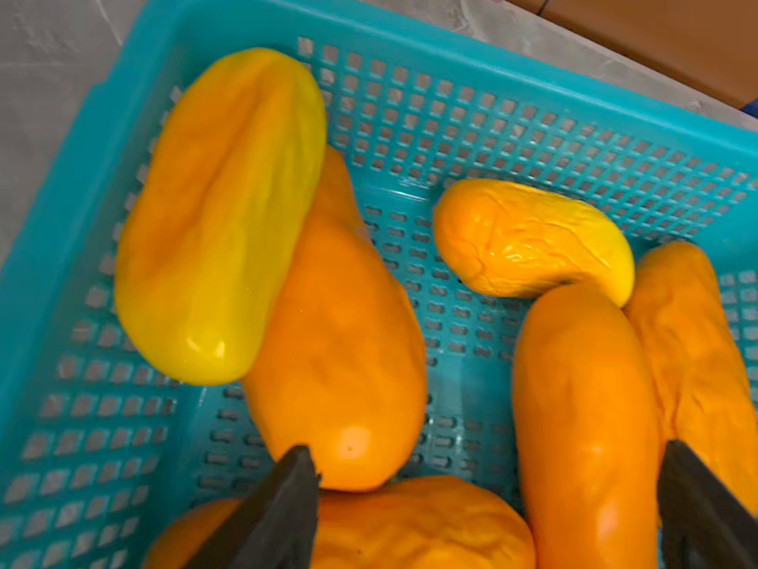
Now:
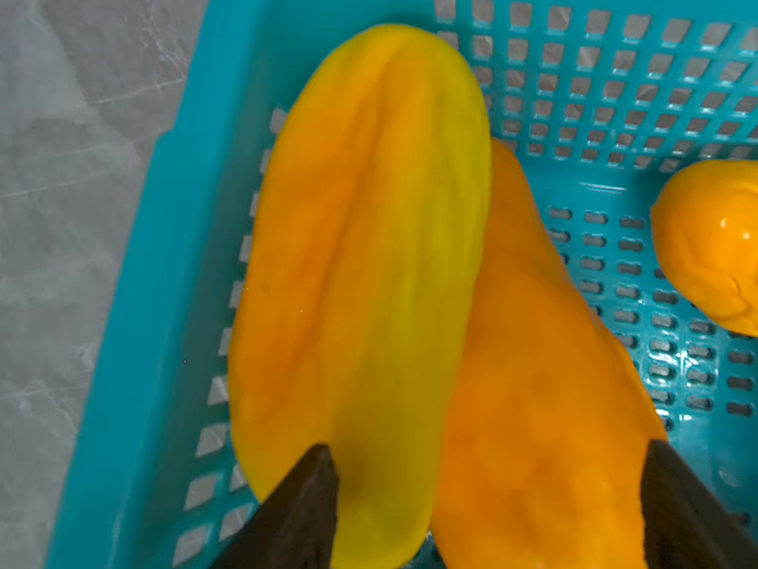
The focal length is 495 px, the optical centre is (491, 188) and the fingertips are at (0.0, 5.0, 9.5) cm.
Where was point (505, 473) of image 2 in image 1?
[310, 345]
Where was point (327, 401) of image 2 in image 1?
[199, 258]
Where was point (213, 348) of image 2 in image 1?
[109, 233]
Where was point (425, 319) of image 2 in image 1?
[271, 220]
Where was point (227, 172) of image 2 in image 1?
[137, 119]
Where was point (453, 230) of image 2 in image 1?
[295, 175]
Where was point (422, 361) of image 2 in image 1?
[266, 247]
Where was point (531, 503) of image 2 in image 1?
[326, 362]
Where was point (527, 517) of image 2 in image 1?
[322, 370]
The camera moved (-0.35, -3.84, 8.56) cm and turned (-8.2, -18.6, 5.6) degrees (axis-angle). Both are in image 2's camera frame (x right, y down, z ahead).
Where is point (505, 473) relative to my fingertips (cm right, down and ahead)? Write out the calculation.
Match in image 1: (310, 345)
Lens distortion: small
Without the rotation = (310, 345) rotated by (8.2, 18.6, -5.6) degrees = (492, 271)
Shift in y = 271 − 473 = -202 px
Pixels from centre = 271 − 188 = 83 px
Depth = (focal length × move down − pixels from centre × move ahead) ÷ shift = (495 × (-3.84) − 83 × 8.56) ÷ (-202) = (-1900.8 − 710.48) ÷ (-202) = -2611.28 ÷ (-202) = 12.9 cm
Right of the camera ≈ 0.4 cm
Down from the camera ≈ 7.0 cm
Offset = (right, down, depth) − fingertips = (0.4, 7.0, 12.9) − (0.0, 5.0, 9.5) = (0.4, 2.0, 3.4) cm
Between the fingers? no
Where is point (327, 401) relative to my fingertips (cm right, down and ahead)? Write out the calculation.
Match in image 1: (199, 258)
Lens distortion: small
Without the rotation = (199, 258) rotated by (8.2, 18.6, -5.6) degrees = (392, 199)
Shift in y = 199 − 401 = -202 px
Pixels from centre = 199 − 188 = 11 px
Depth = (focal length × move down − pixels from centre × move ahead) ÷ shift = (495 × (-3.84) − 11 × 8.56) ÷ (-202) = (-1900.8 − 94.16) ÷ (-202) = -1994.96 ÷ (-202) = 9.9 cm
Right of the camera ≈ -3.3 cm
Down from the camera ≈ 4.0 cm
Offset = (right, down, depth) − fingertips = (-3.3, 4.0, 9.9) − (0.0, 5.0, 9.5) = (-3.3, -1.0, 0.4) cm
Between the fingers? maybe
